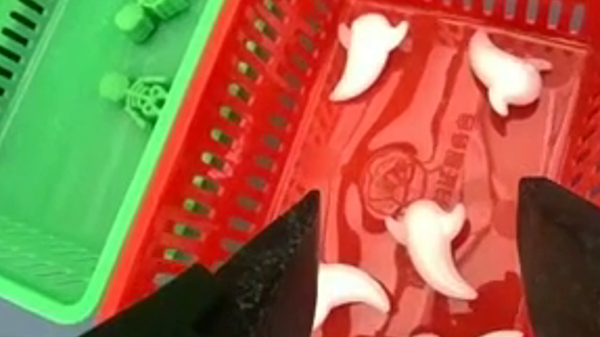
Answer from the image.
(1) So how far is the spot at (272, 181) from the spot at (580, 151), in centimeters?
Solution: Around 9.6 centimeters
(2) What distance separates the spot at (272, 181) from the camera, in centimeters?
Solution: Around 22.5 centimeters
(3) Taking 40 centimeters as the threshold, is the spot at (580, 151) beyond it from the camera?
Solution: Nope
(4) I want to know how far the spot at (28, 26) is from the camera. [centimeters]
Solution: Around 25.9 centimeters
